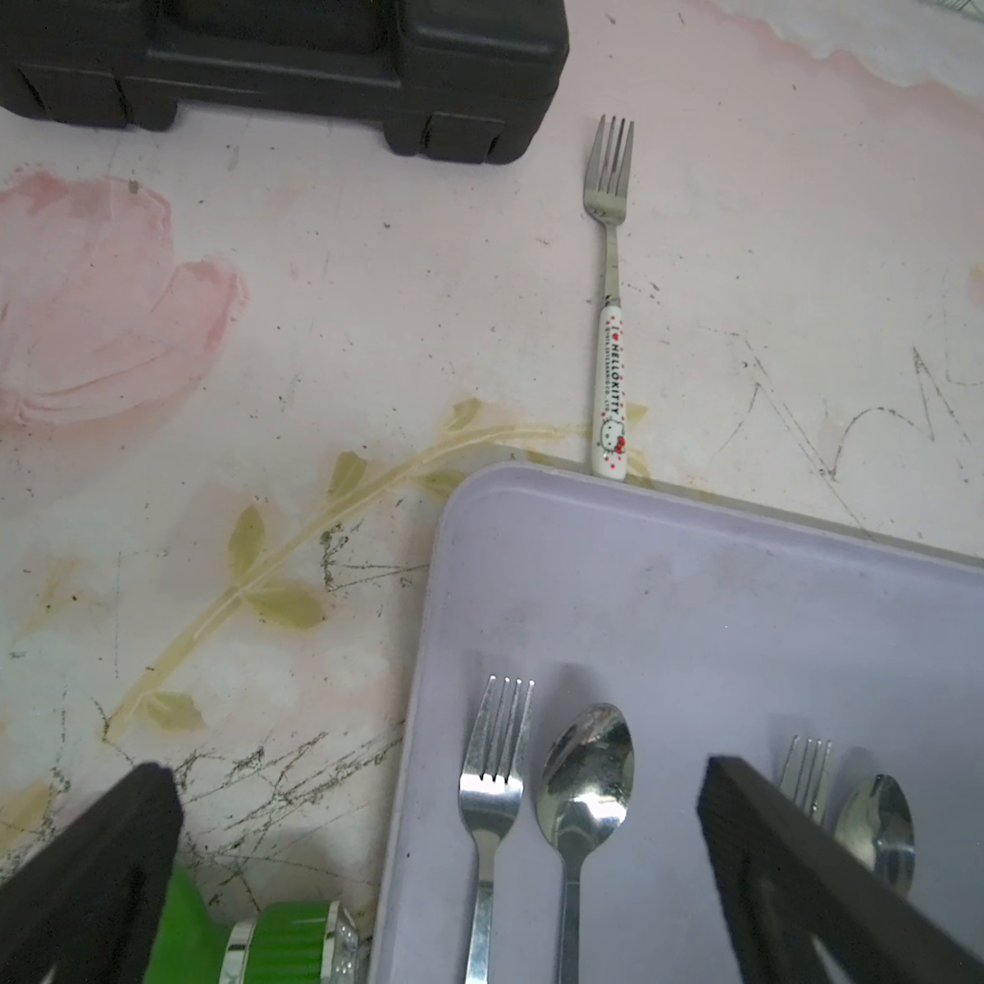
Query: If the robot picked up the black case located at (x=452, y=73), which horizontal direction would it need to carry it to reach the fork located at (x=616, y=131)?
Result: right
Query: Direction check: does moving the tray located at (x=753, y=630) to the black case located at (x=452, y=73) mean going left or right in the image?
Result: left
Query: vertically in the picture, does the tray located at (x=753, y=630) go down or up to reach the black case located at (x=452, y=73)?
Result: up
